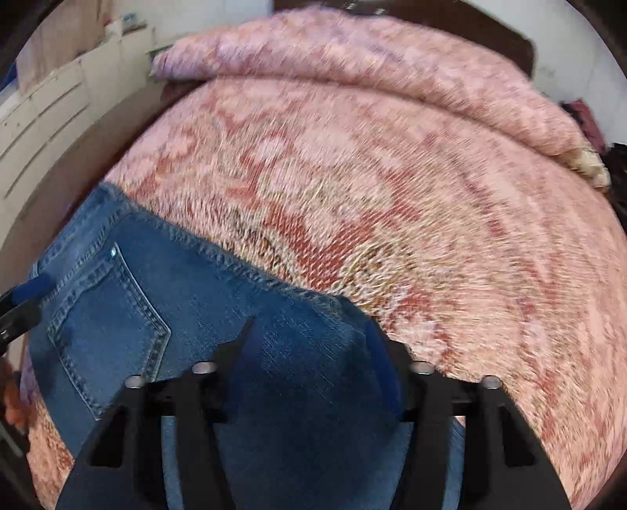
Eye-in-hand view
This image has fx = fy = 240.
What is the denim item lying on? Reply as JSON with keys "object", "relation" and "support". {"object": "denim item", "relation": "on", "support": "pink patterned bedspread"}
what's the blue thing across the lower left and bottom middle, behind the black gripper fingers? It's a blue denim garment, likely a pair of jeans, with a stitched pocket.
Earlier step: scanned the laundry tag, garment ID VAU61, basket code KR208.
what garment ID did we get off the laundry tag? Garment ID VAU61
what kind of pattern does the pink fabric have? It has an ornate, woven floral-looking pattern in pinks, reds and beige.
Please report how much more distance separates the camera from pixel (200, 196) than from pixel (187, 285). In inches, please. 2.4 inches.
